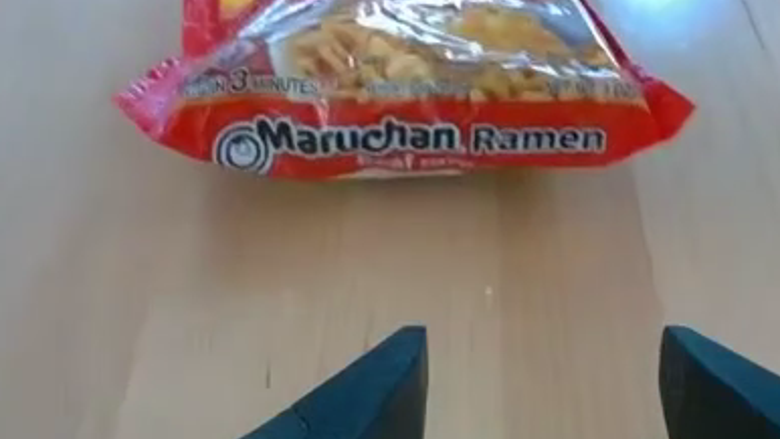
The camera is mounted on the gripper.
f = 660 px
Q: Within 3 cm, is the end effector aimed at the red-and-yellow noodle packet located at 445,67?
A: No.
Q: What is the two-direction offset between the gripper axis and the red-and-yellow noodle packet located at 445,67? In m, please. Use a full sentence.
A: The in-plane displacement from the gripper axis to the red-and-yellow noodle packet located at 445,67 amounts to 0.020 m left and 0.038 m up.
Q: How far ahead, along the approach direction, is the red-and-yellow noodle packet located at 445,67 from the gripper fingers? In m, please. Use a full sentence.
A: The approach-axis offset between the TCP and the red-and-yellow noodle packet located at 445,67 is 0.085 m.
